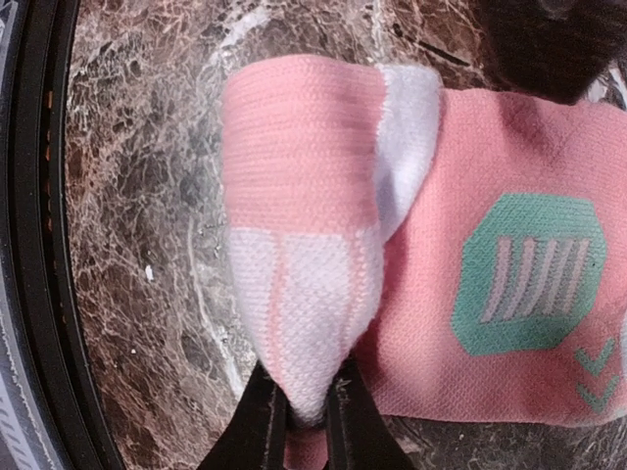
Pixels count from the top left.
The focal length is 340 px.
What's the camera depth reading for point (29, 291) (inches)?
Approx. 4.8 inches.
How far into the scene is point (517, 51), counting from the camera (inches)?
Approx. 1.6 inches.
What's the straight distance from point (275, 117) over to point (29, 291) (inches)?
Approx. 5.8 inches.
